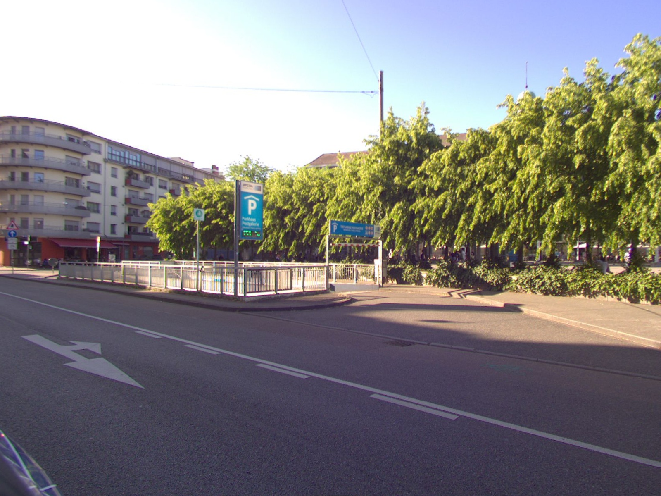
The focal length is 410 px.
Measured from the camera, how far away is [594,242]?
13.4 meters

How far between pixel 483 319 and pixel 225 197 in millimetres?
26716

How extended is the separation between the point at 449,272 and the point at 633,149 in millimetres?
8245

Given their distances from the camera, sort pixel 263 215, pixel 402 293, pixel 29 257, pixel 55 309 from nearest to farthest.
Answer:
1. pixel 55 309
2. pixel 263 215
3. pixel 402 293
4. pixel 29 257

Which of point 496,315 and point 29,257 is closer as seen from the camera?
point 496,315

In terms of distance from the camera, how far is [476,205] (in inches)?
602

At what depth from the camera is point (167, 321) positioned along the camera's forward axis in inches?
402

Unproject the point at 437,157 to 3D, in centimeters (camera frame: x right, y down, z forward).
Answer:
(467, -380, 1774)

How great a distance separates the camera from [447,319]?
33.5 feet

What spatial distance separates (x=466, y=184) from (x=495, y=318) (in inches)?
284

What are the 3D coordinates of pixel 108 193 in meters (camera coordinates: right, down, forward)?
(-32.96, -7.95, 62.34)

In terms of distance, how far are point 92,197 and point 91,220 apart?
324cm

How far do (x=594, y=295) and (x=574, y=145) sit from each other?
4724 mm

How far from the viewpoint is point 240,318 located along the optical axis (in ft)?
35.9

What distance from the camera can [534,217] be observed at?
14.1 meters

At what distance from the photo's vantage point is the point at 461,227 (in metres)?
16.0

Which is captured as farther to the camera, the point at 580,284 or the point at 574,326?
the point at 580,284

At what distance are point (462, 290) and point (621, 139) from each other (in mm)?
7790

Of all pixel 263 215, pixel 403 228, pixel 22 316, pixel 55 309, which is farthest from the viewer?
pixel 403 228

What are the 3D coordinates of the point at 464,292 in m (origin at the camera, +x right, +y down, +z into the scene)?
(5.35, 1.71, 16.25)

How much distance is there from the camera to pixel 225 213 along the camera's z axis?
33034 millimetres

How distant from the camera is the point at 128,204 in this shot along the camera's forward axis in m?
64.9

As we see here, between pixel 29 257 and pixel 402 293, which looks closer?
pixel 402 293
